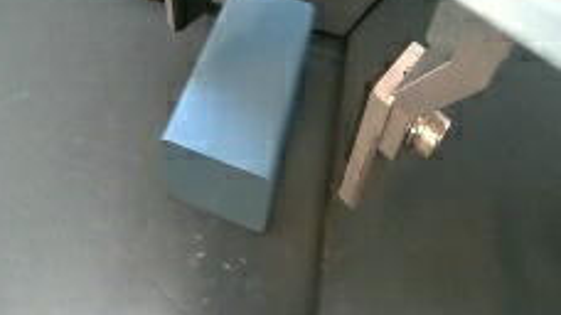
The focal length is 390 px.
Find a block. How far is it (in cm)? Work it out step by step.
Position in the image: (225, 136)
Endpoints: (186, 90), (290, 118)
Apparent size = √((290 − 186)² + (118 − 90)²) = 108 px
Physical size ≈ 4.9 cm
Distance from the camera = focal length × physical size ÷ apparent size = 390 × 4.9 ÷ 108 = 17.7 cm
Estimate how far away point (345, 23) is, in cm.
24.1
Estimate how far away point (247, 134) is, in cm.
16.8
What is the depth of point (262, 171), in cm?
15.8
